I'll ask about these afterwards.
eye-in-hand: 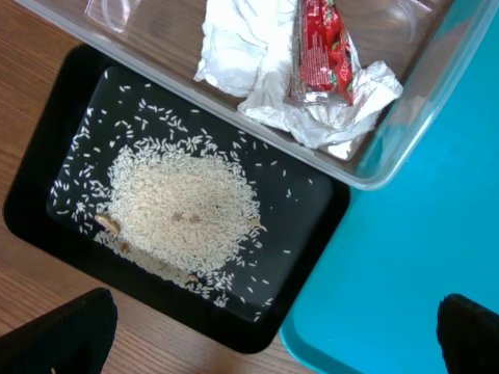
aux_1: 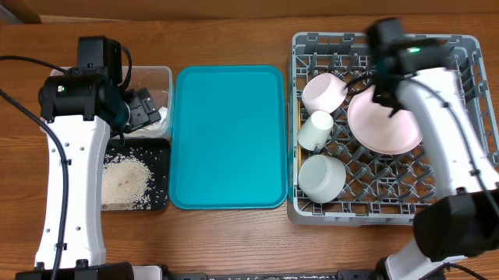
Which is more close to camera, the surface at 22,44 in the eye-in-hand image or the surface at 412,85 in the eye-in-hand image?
the surface at 412,85 in the eye-in-hand image

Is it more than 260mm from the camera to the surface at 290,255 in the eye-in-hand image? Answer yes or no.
yes

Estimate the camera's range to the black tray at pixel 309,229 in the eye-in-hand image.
323mm

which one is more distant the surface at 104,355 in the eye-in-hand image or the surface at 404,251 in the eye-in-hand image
the surface at 404,251 in the eye-in-hand image

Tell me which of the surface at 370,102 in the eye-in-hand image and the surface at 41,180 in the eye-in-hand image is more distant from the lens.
the surface at 41,180 in the eye-in-hand image

